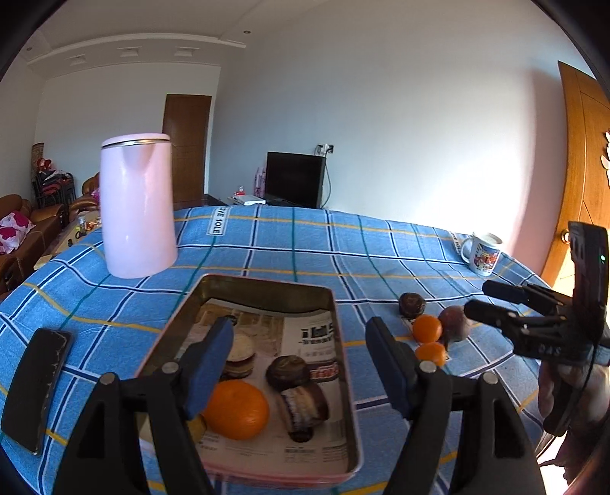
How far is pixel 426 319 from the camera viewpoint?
0.246 metres

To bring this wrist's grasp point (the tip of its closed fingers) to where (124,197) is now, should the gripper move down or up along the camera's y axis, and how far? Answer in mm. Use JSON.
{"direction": "up", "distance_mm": 123}

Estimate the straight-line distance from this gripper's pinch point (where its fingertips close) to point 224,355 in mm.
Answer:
49

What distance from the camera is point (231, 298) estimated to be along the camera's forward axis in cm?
27.0

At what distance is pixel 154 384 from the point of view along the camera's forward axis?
2.39 inches

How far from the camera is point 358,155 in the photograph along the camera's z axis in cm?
154.4

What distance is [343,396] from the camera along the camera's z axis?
6.11 inches

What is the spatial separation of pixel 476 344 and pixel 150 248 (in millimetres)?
497

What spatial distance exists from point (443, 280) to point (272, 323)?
1.172ft

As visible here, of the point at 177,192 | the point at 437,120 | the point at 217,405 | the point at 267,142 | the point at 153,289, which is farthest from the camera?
the point at 177,192

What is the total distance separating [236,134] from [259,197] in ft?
4.399

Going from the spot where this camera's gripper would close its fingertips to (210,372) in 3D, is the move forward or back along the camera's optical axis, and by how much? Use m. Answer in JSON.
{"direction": "back", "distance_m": 0.051}

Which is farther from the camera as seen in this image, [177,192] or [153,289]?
[177,192]

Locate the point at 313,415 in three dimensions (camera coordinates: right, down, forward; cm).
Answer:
(1.0, 10.4, 13.1)

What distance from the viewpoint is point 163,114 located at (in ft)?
9.734

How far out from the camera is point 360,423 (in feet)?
0.495

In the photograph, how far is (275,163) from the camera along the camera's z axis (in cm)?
203.3

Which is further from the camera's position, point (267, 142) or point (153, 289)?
point (267, 142)

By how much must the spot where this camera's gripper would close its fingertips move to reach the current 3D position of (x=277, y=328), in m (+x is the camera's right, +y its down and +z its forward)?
(-0.023, 0.041, 0.120)

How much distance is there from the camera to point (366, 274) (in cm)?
39.8

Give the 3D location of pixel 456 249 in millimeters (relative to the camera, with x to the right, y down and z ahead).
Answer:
(434, -30, 534)

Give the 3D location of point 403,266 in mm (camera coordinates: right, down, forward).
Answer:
(219, 13, 448)

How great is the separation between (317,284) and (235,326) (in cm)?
15.0

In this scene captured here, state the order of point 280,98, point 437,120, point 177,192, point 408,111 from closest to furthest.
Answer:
point 437,120 < point 408,111 < point 280,98 < point 177,192

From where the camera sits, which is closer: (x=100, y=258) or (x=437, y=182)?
(x=100, y=258)

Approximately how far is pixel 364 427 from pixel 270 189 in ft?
7.313

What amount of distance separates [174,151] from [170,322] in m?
4.395
